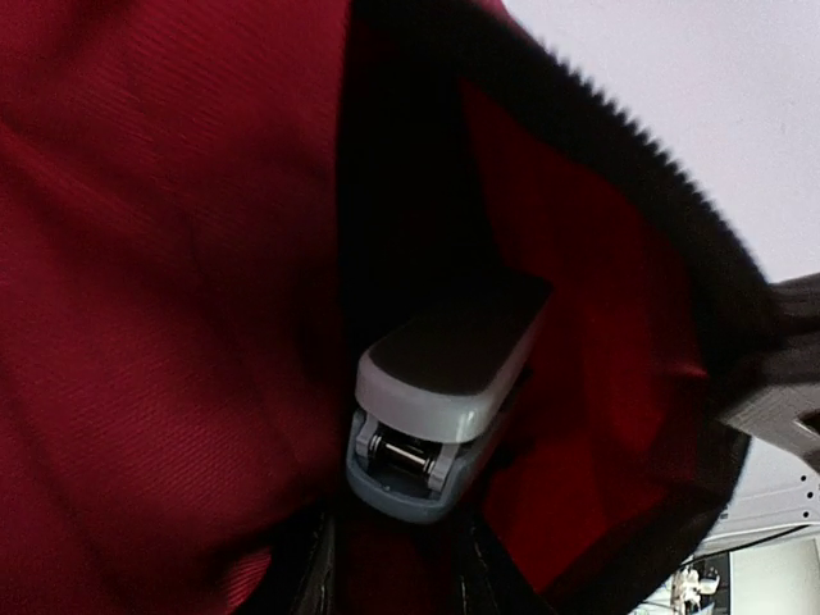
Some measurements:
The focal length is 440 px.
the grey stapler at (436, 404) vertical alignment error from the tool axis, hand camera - 3.6 cm up
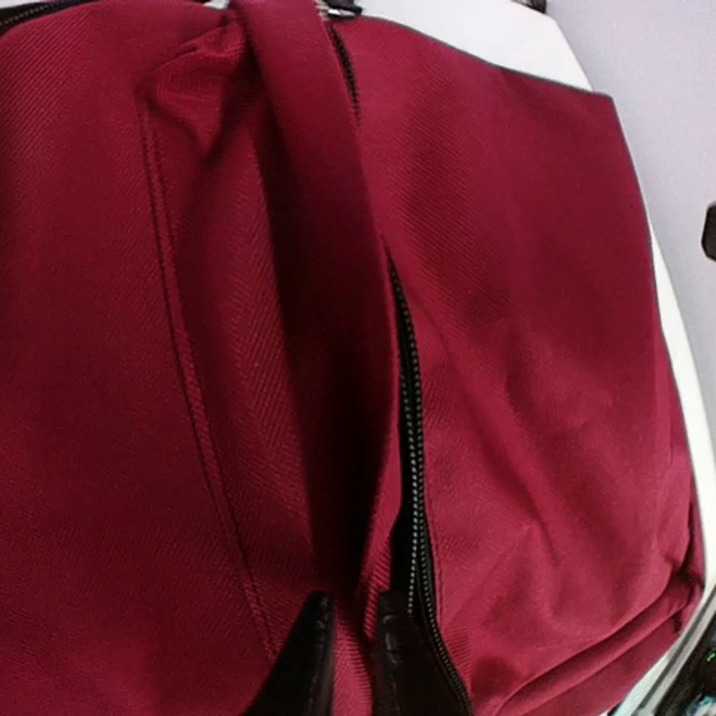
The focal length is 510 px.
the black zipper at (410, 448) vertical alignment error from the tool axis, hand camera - 1.9 cm up
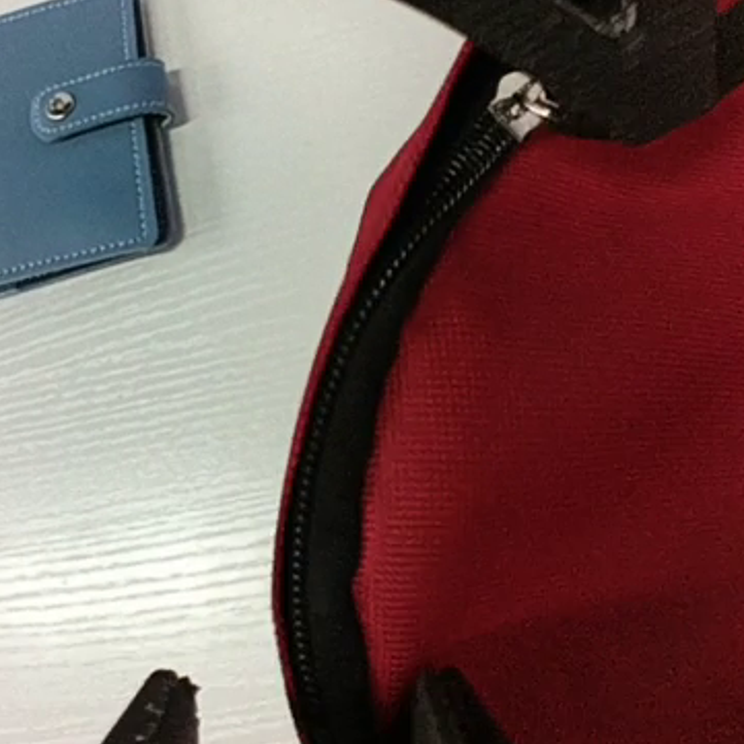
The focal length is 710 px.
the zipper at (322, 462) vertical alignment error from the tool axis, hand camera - 2.6 cm up
